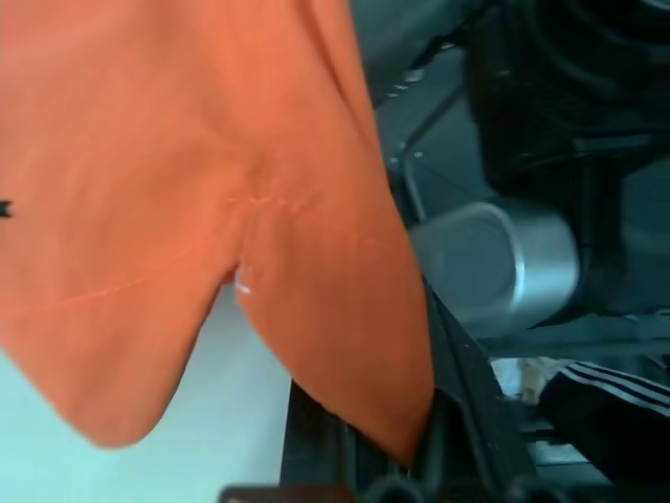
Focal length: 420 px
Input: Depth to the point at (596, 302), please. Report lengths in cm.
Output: 25.1 cm or so.
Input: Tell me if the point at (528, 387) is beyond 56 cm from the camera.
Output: Yes.
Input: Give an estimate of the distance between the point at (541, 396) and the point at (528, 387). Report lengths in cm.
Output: Roughly 2.8 cm.
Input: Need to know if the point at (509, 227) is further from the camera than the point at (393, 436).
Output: Yes.
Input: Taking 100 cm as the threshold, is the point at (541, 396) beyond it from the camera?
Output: No.
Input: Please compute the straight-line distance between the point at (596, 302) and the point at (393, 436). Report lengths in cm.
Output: That's roughly 24.1 cm.
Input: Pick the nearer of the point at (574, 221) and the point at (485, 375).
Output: The closer one is the point at (485, 375).
